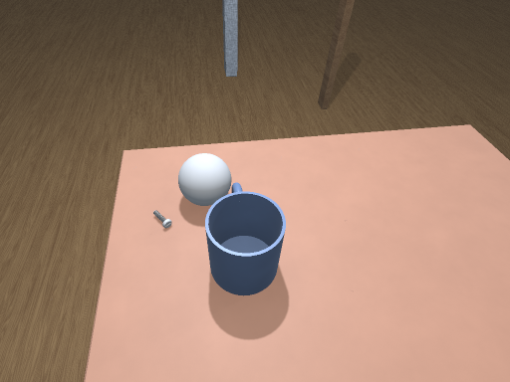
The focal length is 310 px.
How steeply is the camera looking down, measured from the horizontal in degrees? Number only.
47
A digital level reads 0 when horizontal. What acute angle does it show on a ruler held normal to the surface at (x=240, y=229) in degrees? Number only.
0
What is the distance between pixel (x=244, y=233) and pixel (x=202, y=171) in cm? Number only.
8.8
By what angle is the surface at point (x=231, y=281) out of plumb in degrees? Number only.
0
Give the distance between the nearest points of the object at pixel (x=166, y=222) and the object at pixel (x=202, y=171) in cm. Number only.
3.2
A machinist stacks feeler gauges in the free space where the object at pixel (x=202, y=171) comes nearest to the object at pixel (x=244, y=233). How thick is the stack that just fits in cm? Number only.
1.2
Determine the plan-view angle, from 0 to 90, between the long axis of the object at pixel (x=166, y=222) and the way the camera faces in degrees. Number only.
49
